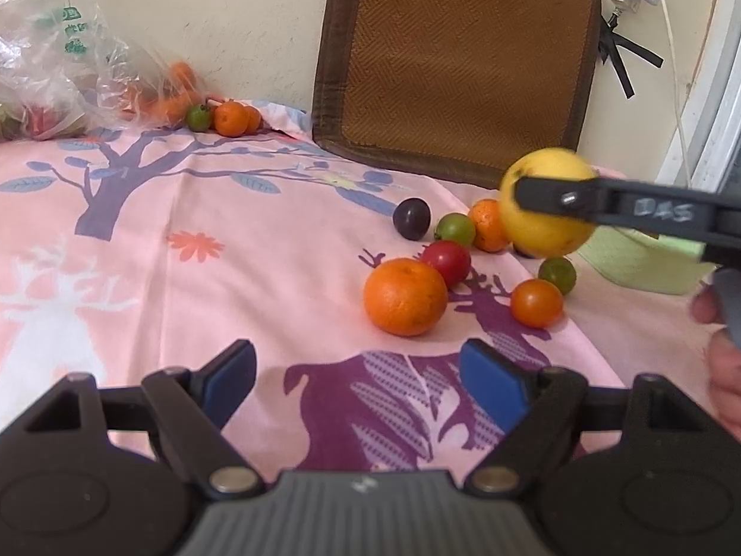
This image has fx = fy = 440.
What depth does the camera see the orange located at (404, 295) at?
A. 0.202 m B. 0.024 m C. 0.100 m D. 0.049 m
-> A
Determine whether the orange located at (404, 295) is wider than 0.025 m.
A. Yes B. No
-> A
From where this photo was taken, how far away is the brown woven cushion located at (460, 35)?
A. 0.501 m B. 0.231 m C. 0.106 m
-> A
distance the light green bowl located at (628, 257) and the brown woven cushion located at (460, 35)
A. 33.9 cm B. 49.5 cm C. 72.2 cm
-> A
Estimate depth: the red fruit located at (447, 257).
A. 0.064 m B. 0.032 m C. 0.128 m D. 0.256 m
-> D
